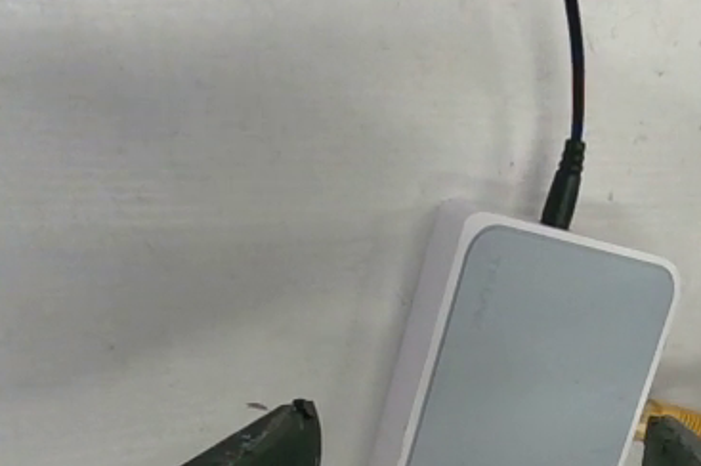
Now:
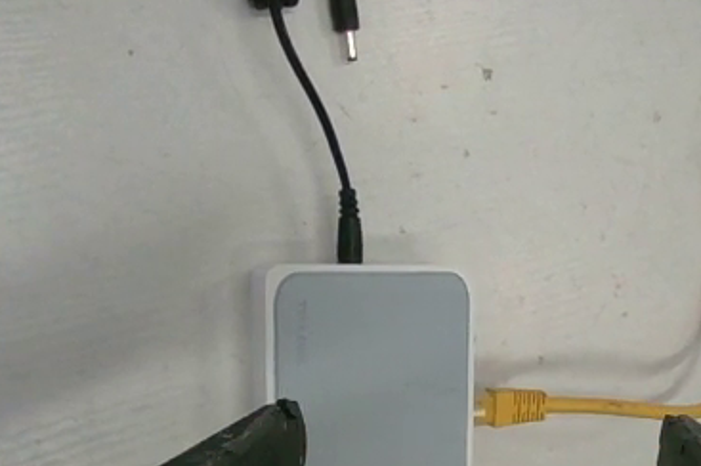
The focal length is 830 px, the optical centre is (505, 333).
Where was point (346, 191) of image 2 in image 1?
[575, 143]
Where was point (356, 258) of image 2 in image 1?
[563, 222]
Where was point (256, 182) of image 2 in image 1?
[474, 104]
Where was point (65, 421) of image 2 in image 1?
[202, 327]
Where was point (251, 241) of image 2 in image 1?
[449, 171]
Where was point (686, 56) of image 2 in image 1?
out of view
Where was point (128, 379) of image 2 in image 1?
[280, 296]
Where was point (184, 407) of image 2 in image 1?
[329, 341]
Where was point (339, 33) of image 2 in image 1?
out of view
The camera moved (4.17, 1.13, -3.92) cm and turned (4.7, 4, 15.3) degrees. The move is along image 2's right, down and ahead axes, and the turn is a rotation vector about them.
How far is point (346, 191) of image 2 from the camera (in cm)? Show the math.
Match in image 1: (575, 143)
Lens distortion: small
With the camera's turn undone = (575, 143) rotated by (-4.7, -4, -15.3) degrees = (474, 209)
Parallax in x = 474 - 346 = 128 px
Pixels from centre = 474 - 505 = -31 px
Depth = (focal length * move right - pixels from centre * move ahead) / parallax = (830 * 4.17 - (-31) * (-3.92)) / 128 = (3461.1 - 121.52) / 128 = 3339.58 / 128 = 26.1 cm
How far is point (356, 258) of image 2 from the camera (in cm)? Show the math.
Match in image 1: (563, 222)
Lens distortion: small
With the camera's turn undone = (563, 222) rotated by (-4.7, -4, -15.3) degrees = (483, 286)
Parallax in x = 483 - 356 = 127 px
Pixels from centre = 483 - 505 = -22 px
Depth = (focal length * move right - pixels from centre * move ahead) / parallax = (830 * 4.17 - (-22) * (-3.92)) / 127 = (3461.1 - 86.24) / 127 = 3374.86 / 127 = 26.6 cm
